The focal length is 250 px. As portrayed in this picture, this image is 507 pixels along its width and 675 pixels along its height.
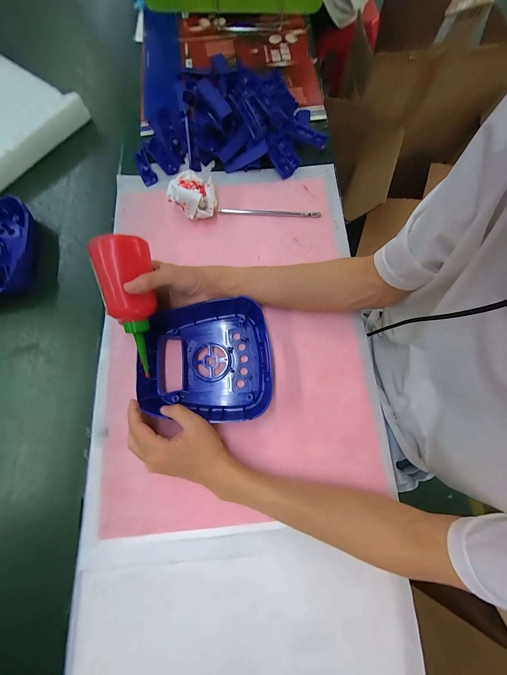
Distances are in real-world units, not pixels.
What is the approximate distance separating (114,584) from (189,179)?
559 millimetres

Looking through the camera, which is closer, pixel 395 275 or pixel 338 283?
pixel 395 275

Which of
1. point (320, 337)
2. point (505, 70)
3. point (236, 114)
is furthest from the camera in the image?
point (505, 70)

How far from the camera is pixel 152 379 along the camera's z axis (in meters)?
0.34

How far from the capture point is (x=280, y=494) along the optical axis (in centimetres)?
28.6

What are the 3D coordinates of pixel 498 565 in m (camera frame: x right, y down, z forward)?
(0.195, 0.181, 0.199)

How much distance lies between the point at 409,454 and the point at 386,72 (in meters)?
1.12

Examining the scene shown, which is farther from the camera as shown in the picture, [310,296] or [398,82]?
[398,82]

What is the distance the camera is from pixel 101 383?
36.3 cm

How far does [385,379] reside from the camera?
1.444ft

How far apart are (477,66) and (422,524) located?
131.3 cm

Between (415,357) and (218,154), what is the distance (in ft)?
1.57

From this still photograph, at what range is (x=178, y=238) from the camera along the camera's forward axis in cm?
44.3

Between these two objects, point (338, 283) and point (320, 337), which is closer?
point (338, 283)

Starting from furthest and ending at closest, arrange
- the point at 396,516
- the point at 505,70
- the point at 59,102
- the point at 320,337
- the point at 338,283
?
1. the point at 505,70
2. the point at 59,102
3. the point at 320,337
4. the point at 338,283
5. the point at 396,516

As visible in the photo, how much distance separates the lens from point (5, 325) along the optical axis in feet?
1.28

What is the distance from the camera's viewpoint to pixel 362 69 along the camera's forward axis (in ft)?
3.79

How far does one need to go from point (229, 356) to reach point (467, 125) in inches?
52.49

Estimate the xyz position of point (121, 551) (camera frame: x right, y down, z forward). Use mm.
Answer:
(-163, 264, 310)

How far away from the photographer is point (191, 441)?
0.29 m

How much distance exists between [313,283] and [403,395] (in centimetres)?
24.4

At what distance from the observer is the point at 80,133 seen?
1.653 ft

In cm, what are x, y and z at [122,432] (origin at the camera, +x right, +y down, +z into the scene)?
(-17.8, 12.8, 34.0)
